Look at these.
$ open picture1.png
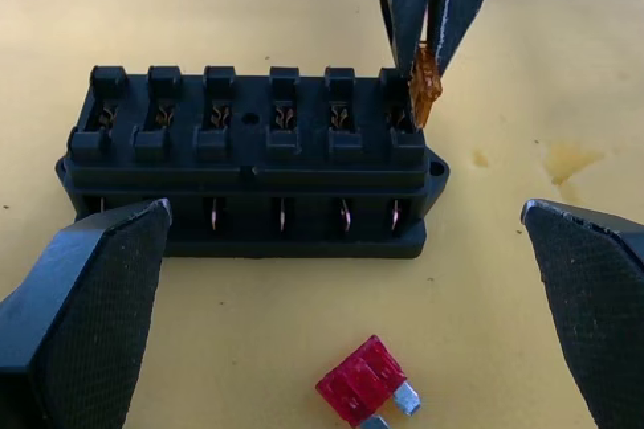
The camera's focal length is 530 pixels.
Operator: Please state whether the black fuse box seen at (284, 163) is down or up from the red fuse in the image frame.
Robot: up
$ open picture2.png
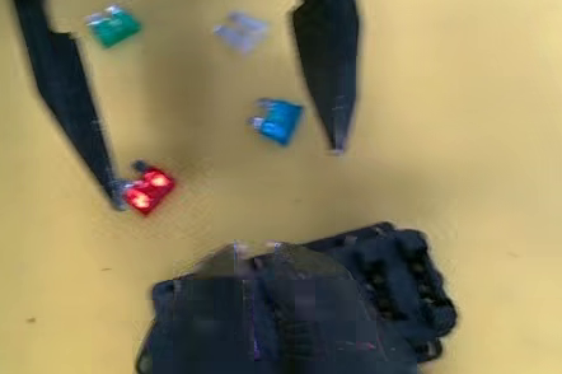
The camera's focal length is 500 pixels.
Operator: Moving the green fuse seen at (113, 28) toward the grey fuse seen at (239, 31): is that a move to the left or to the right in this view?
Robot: right
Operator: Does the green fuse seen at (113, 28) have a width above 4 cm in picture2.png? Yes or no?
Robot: no
